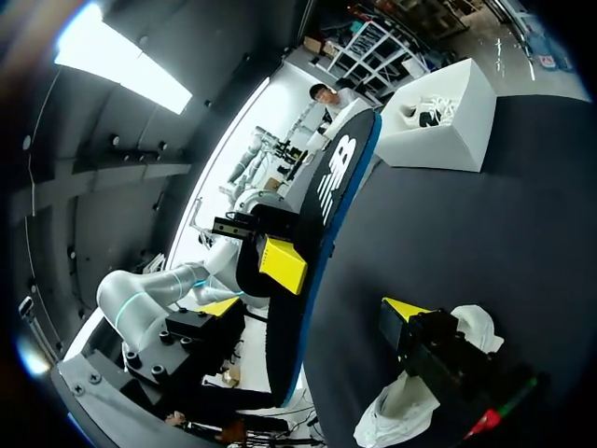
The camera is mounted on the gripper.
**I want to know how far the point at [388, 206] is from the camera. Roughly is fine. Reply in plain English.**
The point at [388, 206] sits 55 centimetres from the camera.

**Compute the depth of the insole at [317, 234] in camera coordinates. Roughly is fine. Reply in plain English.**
The depth of the insole at [317, 234] is 11 centimetres.

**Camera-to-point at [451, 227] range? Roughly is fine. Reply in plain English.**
The range from the camera to the point at [451, 227] is 33 centimetres.

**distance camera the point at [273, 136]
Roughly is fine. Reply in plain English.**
The distance from the camera to the point at [273, 136] comes out to 139 centimetres.

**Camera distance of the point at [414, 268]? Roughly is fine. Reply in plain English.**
Relative to the camera, the point at [414, 268] sits at a depth of 37 centimetres.

